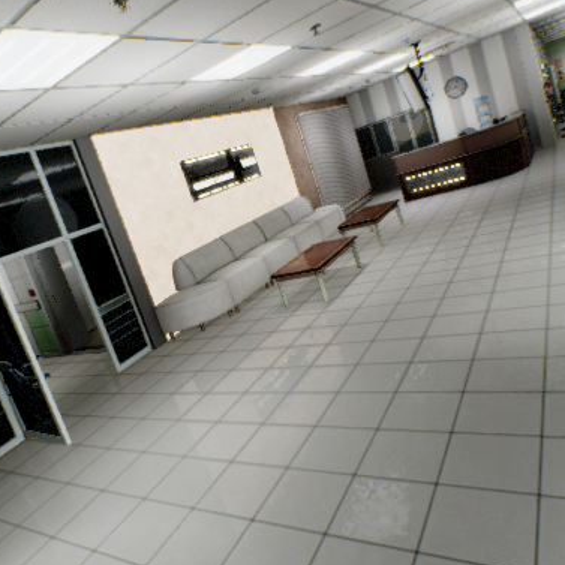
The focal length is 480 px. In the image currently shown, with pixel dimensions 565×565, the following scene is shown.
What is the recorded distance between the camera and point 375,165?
1550 cm

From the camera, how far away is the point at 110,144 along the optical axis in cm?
692

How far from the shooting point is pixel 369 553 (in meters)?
2.62

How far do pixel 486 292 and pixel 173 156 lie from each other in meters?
5.36

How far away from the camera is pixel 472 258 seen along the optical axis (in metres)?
6.75

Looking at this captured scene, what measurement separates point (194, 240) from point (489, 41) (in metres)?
10.6

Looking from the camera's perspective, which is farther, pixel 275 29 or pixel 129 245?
pixel 129 245

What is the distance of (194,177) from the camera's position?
844 cm

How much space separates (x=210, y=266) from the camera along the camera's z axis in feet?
26.6

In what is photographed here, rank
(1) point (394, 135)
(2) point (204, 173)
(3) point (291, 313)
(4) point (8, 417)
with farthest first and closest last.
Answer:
1. (1) point (394, 135)
2. (2) point (204, 173)
3. (3) point (291, 313)
4. (4) point (8, 417)

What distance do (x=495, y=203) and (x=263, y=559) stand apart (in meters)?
8.42

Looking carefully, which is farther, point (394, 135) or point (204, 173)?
point (394, 135)

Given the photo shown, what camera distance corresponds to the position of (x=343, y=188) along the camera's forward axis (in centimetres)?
1396

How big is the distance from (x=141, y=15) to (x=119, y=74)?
4.03 ft

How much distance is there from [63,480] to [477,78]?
1436 cm

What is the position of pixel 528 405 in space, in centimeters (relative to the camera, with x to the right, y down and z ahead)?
(158, 79, 345)

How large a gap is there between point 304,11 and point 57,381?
6.07 meters

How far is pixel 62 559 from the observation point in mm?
3166

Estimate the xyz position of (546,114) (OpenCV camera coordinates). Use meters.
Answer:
(6.88, -4.52, 13.66)

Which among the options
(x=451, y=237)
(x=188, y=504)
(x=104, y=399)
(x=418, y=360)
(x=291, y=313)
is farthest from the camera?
(x=451, y=237)

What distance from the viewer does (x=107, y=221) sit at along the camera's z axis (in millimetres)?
6651

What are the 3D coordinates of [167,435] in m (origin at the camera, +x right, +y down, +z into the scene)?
(-1.10, 1.41, 4.43)
